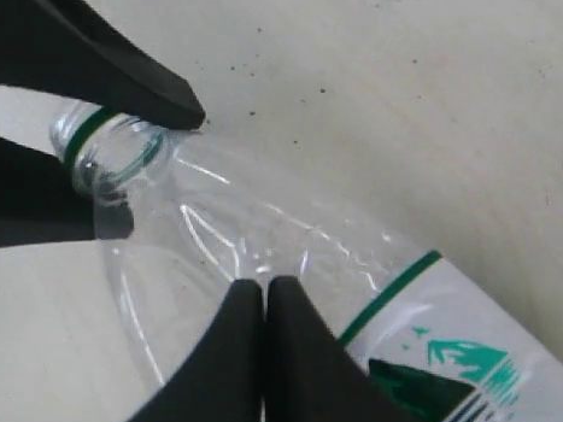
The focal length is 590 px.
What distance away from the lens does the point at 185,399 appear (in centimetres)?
7.7

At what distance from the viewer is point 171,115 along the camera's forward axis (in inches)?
6.01

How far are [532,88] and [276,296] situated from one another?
0.247 ft

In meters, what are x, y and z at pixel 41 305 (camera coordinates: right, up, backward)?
(-0.084, -0.033, -0.212)

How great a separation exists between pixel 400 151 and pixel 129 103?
0.067 m

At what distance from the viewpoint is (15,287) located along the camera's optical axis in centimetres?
21.9

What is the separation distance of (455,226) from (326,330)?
57mm

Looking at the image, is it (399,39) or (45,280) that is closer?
(399,39)

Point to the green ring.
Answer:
(88, 128)

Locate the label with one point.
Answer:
[457,370]

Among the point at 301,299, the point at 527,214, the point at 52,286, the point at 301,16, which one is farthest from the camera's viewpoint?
the point at 52,286

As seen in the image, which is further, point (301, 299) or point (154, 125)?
point (154, 125)

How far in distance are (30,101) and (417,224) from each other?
15.4 centimetres

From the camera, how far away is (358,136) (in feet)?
0.494

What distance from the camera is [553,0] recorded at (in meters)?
0.129

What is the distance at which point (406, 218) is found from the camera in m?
0.146

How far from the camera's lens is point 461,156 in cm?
13.9

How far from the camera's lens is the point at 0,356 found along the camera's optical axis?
22.4 cm

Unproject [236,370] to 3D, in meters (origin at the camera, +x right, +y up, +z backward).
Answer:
(-0.006, -0.022, -0.084)
